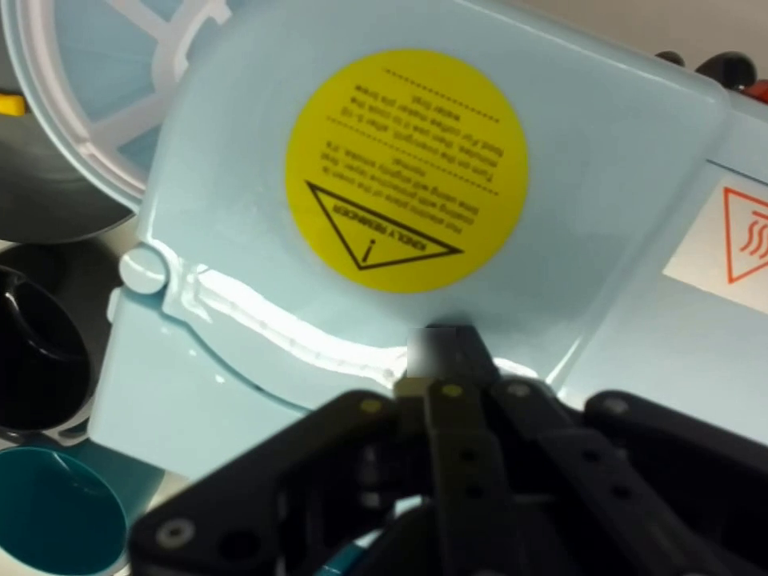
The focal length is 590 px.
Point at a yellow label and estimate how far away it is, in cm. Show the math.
Pixel: (407, 171)
Endpoints: (406, 50), (406, 293)
Apparent size = 293 - 50 = 243 px
Physical size ≈ 6.5 cm
Distance = focal length · physical size / apparent size = 590 · 6.5 / 243 = 15.8 cm
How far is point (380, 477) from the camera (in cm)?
12.3
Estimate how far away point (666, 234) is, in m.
0.158
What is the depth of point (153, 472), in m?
0.443
